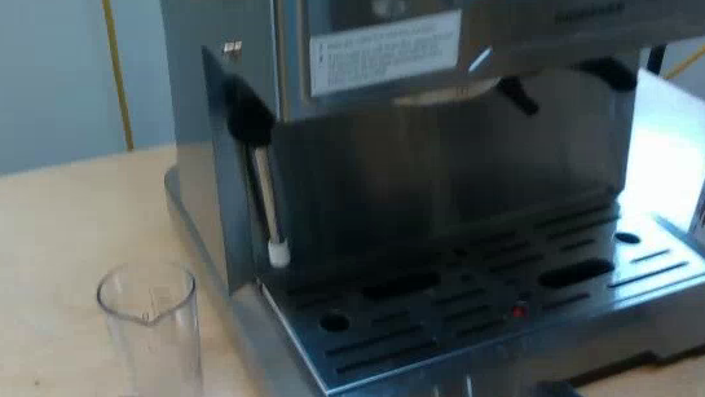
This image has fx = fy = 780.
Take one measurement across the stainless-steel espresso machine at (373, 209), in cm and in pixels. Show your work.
Physical size ≈ 33.9 cm
Edge pixels: (171, 209), (622, 209)
Size in the image = 622 - 171 = 451 px
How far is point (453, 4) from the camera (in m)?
0.332
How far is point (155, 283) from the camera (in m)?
0.450
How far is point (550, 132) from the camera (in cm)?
54.5
